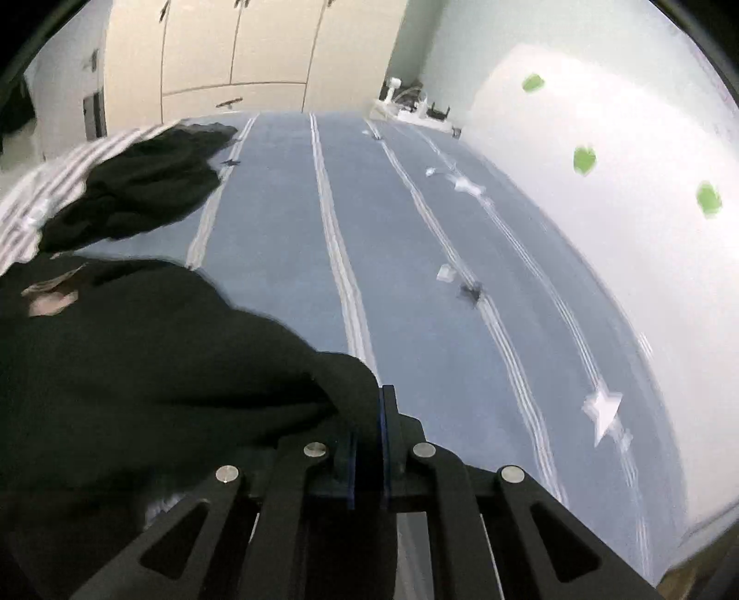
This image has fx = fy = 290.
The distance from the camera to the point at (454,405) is 253 mm.
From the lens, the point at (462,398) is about 259 mm away.
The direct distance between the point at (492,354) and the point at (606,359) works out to 265 mm.
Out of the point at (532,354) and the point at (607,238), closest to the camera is the point at (532,354).
